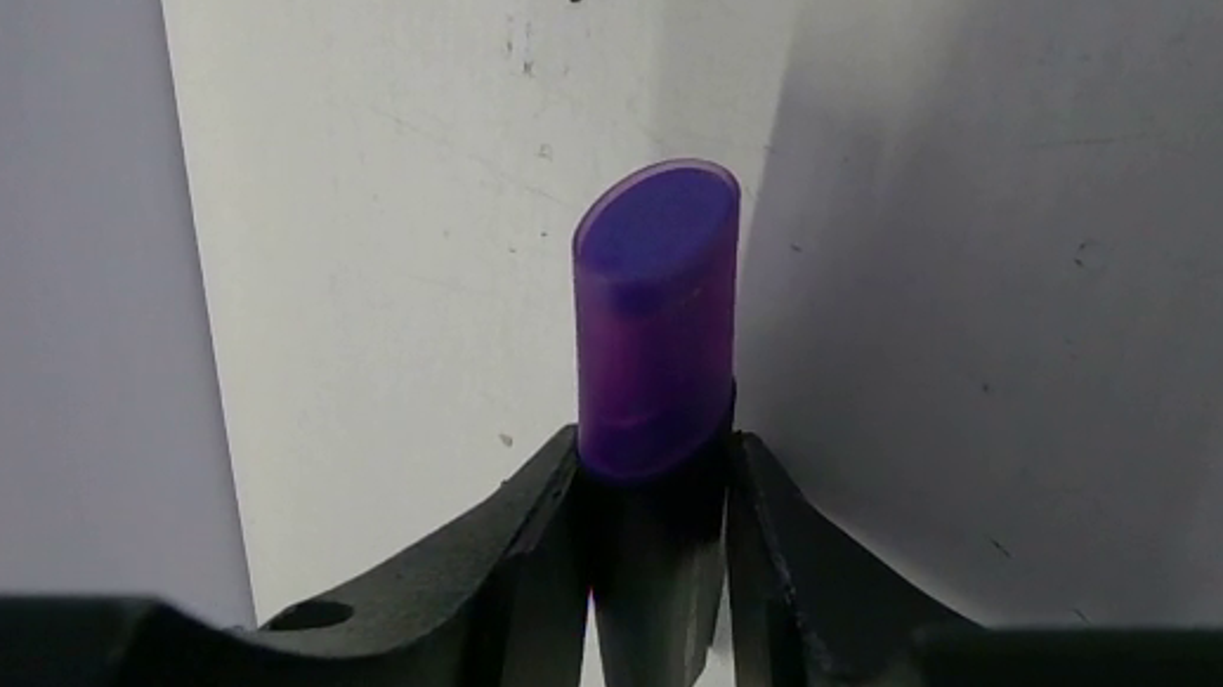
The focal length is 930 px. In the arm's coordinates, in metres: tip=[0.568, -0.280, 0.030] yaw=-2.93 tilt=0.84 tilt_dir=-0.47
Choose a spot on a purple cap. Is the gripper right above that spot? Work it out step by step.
Purple cap: at (652, 246)
Where the gripper would land: (707, 428)
Error right in the picture ~ 0.022 m (as if seen from straight overhead; perspective puts the point's pixel left of the landing spot)
Error up in the picture ~ 0.044 m
Picture right, in the arm's axes = (cos(yaw), sin(yaw)) = (cos(-2.93), sin(-2.93)) = (-0.978, -0.210)
Picture up, in the arm's axes = (-sin(yaw), cos(yaw)) = (0.210, -0.978)
Move = error right * picture right + error up * picture up = 0.022 * (-0.978, -0.210) + 0.044 * (0.210, -0.978) = (-0.012, -0.048) m
Goal = tip + move = (0.568, -0.280) + (-0.012, -0.048) = (0.556, -0.328) m
Distance to move = sqrt((-0.012)**2 + (-0.048)**2) = 0.049 m
Lined up (within 0.02 m)? 0.049 >= 0.02, so no
